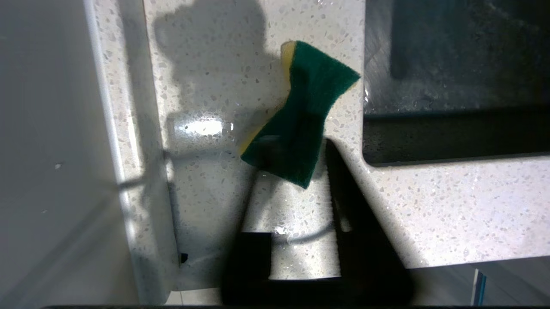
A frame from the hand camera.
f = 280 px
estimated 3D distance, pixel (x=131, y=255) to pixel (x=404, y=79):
17 inches
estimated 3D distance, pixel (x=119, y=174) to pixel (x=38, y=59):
3 inches
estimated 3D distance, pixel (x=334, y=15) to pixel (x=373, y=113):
10 inches
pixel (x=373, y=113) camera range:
17 inches
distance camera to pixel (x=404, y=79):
17 inches
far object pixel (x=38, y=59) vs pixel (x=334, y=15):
Pixel (x=334, y=15)
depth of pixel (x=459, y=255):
10 inches
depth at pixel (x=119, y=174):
7 inches
